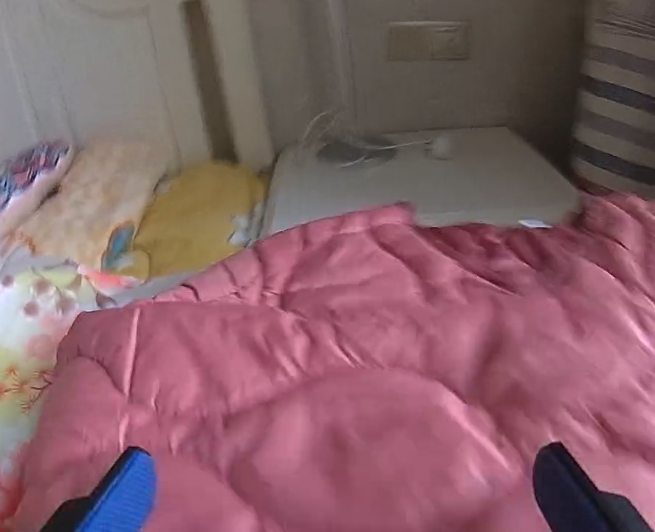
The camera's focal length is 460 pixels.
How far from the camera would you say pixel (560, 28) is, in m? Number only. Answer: 0.827
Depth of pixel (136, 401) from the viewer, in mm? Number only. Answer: 158
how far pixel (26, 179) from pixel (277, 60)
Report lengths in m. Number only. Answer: 0.539
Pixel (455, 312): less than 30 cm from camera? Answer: Yes.
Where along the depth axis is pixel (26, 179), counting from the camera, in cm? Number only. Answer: 67.9
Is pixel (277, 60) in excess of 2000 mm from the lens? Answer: No.
